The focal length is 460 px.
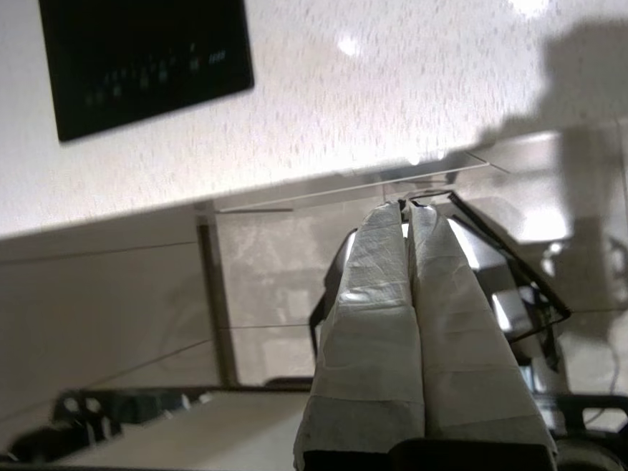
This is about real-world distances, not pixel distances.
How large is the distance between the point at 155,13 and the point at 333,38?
238mm

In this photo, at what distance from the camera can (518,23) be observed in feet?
1.135

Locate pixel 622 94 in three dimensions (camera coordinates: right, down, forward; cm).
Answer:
(22.4, -10.3, 31.3)

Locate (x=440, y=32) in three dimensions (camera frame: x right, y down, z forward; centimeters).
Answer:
(10.6, -17.0, 37.8)

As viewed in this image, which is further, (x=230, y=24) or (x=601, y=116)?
(x=230, y=24)

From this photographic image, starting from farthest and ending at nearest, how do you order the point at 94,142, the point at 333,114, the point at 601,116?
the point at 94,142 → the point at 333,114 → the point at 601,116

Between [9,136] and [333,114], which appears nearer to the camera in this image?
[333,114]

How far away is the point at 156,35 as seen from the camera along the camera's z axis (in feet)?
1.795

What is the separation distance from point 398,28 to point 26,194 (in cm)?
59.1

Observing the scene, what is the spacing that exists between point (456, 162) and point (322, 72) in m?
0.156

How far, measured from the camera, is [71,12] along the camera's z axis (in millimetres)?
620

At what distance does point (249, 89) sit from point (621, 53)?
0.336 meters

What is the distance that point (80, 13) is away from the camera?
610 millimetres

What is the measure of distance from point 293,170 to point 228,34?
6.39 inches

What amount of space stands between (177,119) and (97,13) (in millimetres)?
185

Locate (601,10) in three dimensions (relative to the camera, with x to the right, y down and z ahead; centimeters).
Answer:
(20.9, -16.4, 31.5)

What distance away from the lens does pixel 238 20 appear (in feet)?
1.591

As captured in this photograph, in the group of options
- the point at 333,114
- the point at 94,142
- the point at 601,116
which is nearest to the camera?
the point at 601,116

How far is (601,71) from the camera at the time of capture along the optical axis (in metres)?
0.319

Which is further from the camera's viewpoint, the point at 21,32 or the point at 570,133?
the point at 21,32

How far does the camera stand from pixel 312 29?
443mm

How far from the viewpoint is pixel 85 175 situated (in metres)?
0.637

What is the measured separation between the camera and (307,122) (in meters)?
0.455
